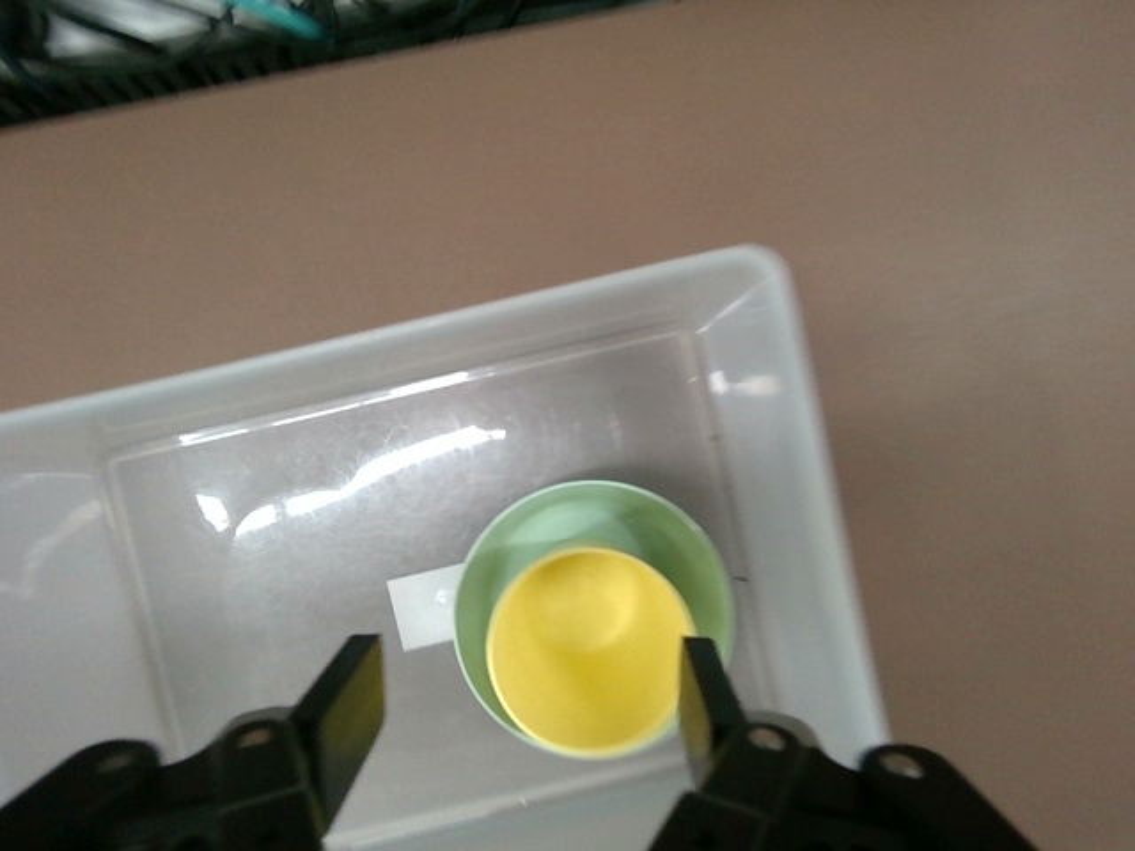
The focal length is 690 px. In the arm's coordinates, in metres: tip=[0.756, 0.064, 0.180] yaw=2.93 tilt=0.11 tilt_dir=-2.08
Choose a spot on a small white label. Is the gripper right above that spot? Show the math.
Small white label: at (422, 598)
Spot straight below the gripper: (540, 585)
Gap right in the image ≈ -0.058 m
Gap up in the image ≈ -0.014 m
Image right, in the arm's axes = (cos(yaw), sin(yaw)) = (cos(2.93), sin(2.93)) = (-0.978, 0.210)
Image up, in the arm's axes = (-sin(yaw), cos(yaw)) = (-0.210, -0.978)
Move = gap right * image right + gap up * image up = -0.058 * (-0.978, 0.210) + (-0.014) * (-0.210, -0.978) = (0.060, 0.002) m
Target = tip + move = (0.756, 0.064) + (0.060, 0.002) = (0.816, 0.066) m
Length of the move = sqrt(0.060^2 + 0.002^2) = 0.060 m
Lined up (within 0.02 m)? 0.060 >= 0.02, so no
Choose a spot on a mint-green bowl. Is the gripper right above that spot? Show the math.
Mint-green bowl: at (616, 515)
Spot straight below the gripper: (540, 585)
Gap right in the image ≈ 0.034 m
Gap up in the image ≈ 0.029 m
Image right, in the arm's axes = (cos(yaw), sin(yaw)) = (cos(2.93), sin(2.93)) = (-0.978, 0.210)
Image up, in the arm's axes = (-sin(yaw), cos(yaw)) = (-0.210, -0.978)
Move = gap right * image right + gap up * image up = 0.034 * (-0.978, 0.210) + 0.029 * (-0.210, -0.978) = (-0.039, -0.021) m
Target = tip + move = (0.756, 0.064) + (-0.039, -0.021) = (0.717, 0.043) m
Length of the move = sqrt((-0.039)^2 + (-0.021)^2) = 0.044 m
Lined up (within 0.02 m)? 0.044 >= 0.02, so no
